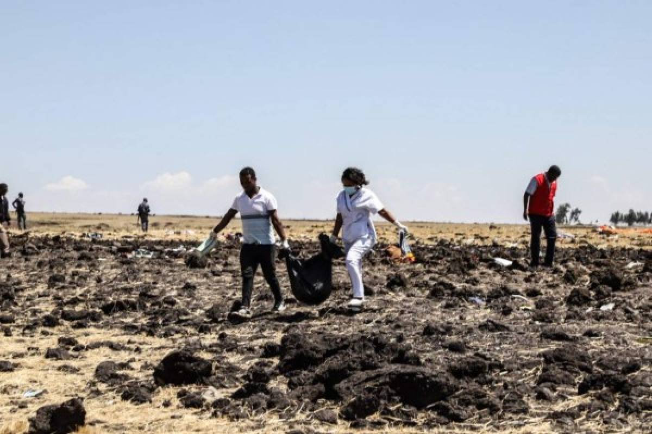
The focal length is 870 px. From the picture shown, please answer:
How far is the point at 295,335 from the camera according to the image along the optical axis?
898cm

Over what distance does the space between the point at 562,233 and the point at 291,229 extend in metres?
14.8

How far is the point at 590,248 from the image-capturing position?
23453mm

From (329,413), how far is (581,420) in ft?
6.47

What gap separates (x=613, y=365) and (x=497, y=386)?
117cm

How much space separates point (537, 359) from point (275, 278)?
434cm

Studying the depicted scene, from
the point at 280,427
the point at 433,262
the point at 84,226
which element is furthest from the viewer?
the point at 84,226

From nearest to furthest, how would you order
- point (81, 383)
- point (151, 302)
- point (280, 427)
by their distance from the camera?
1. point (280, 427)
2. point (81, 383)
3. point (151, 302)

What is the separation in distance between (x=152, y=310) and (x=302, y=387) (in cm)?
542

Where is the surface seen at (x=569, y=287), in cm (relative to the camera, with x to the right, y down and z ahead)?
(374, 108, 1341)

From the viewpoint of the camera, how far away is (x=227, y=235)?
3083cm

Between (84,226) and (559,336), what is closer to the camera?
(559,336)

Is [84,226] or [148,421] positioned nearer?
[148,421]

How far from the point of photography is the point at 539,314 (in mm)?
10469

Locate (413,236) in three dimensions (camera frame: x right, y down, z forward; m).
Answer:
(3.59, 0.79, 35.84)

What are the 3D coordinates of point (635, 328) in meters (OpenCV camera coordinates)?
(3.48, 1.25, 9.79)

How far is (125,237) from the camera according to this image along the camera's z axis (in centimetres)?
3172

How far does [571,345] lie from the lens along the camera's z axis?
8.56m

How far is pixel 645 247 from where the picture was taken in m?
26.5

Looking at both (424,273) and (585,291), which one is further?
(424,273)

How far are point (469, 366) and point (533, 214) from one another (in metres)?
8.77

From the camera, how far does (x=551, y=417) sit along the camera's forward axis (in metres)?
6.79

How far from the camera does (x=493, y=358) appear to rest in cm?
829
